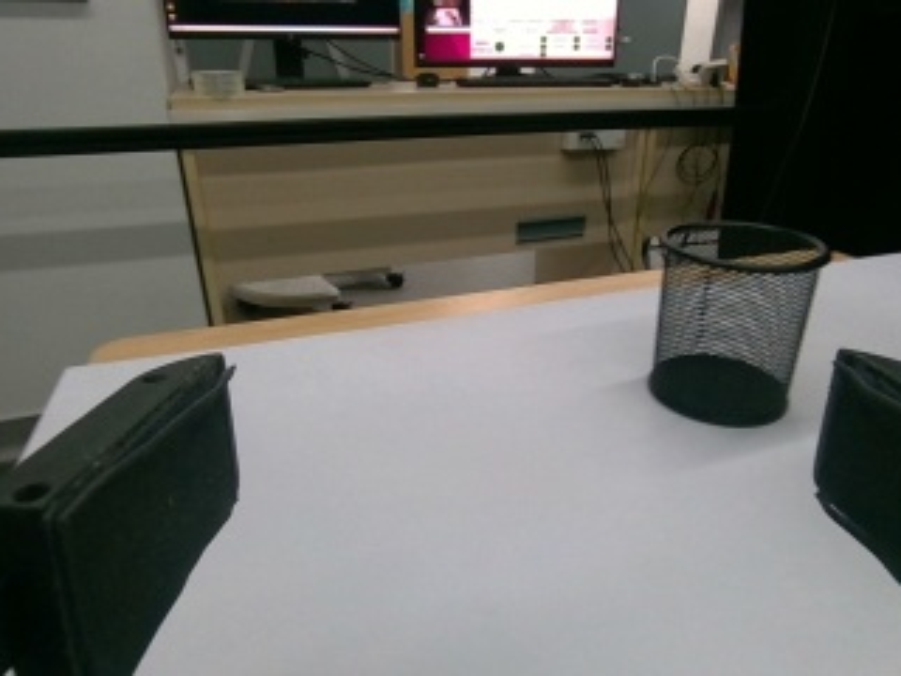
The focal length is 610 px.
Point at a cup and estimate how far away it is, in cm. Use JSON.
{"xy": [739, 266], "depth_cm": 31.1}
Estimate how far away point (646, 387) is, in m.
0.39
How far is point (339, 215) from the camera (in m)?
1.48
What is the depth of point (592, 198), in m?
1.67
